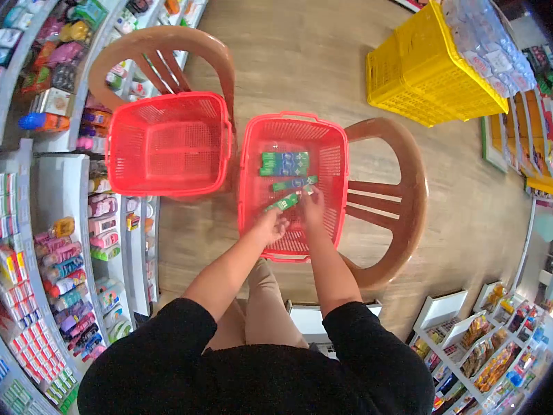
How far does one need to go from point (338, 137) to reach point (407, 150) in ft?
0.72

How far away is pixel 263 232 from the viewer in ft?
1.69

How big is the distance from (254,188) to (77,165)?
0.61 metres

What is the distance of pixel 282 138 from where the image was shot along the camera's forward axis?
0.72 metres

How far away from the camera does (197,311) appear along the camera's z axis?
31.0 cm

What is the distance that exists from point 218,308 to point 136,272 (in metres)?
0.84

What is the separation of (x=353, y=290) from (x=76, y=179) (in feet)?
2.61

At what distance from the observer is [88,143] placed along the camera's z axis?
442 millimetres

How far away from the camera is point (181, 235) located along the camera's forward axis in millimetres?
1115

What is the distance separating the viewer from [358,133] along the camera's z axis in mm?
513

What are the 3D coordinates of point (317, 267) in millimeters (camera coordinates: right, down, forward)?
(98, 143, 489)

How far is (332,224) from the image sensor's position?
2.031ft

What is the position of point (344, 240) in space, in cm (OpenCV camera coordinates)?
(42.7, 20.9, 128.6)

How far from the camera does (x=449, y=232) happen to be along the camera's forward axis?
1295 mm

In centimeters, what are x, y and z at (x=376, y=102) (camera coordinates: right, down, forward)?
(62.9, -64.5, 111.0)

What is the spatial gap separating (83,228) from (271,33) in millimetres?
1341

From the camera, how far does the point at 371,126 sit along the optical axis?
45.4 centimetres

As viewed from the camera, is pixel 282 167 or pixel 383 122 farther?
pixel 282 167

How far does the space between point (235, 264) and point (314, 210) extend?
27.8 centimetres
